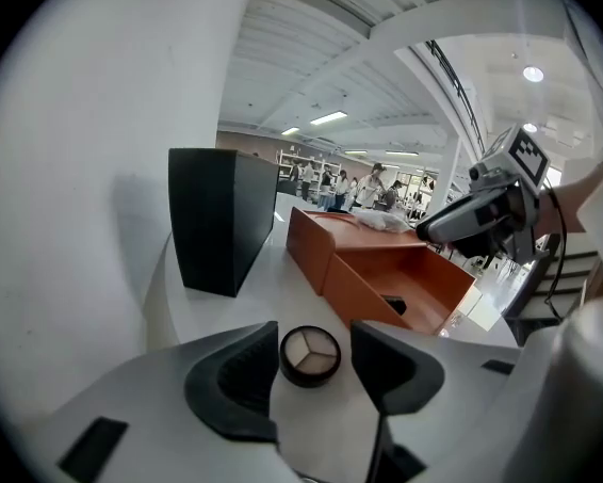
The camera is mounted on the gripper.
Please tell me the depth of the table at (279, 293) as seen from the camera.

0.19 m

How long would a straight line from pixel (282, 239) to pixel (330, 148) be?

4.90 m

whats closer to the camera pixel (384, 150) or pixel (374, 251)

Pixel (374, 251)

